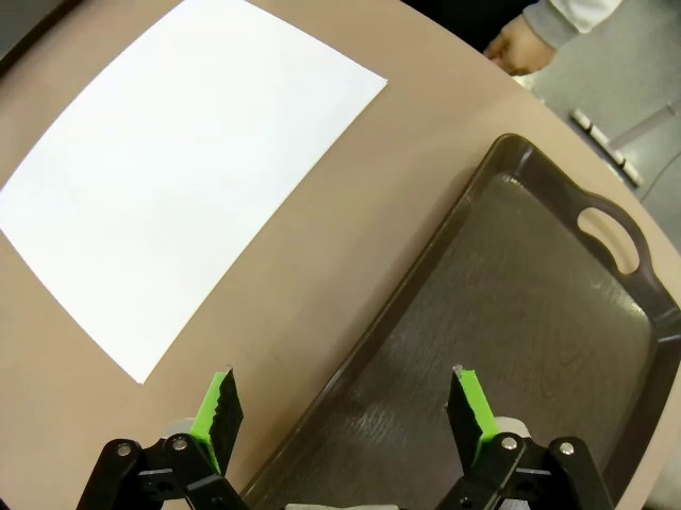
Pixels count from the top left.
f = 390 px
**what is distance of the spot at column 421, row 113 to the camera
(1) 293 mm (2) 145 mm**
(1)

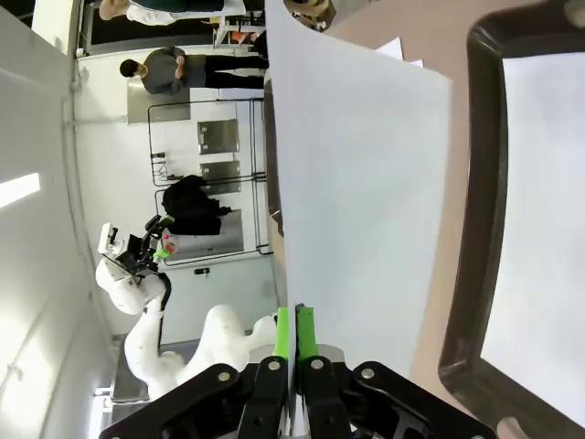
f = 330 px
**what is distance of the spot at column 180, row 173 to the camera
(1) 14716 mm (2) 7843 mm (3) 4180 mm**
(3)

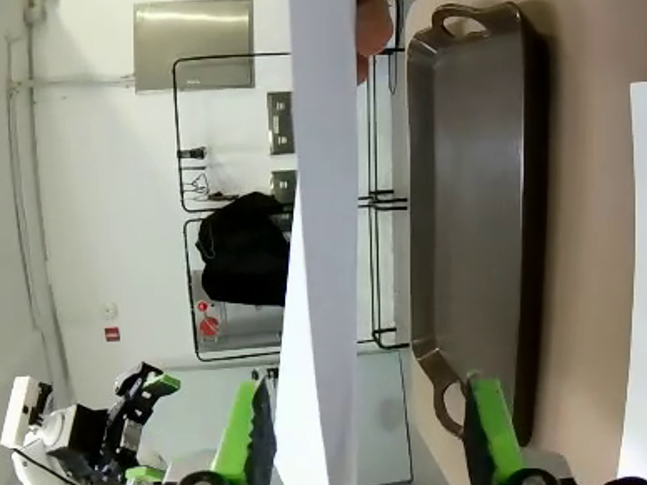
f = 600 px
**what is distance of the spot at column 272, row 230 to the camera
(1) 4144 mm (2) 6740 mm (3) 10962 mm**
(1)

